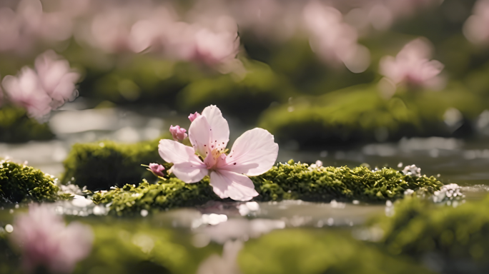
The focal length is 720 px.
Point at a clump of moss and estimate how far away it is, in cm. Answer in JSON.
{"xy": [273, 188], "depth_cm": 22.5}
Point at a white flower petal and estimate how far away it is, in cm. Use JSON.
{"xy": [252, 153], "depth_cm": 21.0}
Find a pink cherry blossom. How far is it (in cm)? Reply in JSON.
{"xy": [215, 157], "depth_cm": 21.0}
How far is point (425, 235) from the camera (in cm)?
18.8
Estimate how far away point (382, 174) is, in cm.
23.4
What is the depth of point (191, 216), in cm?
20.9
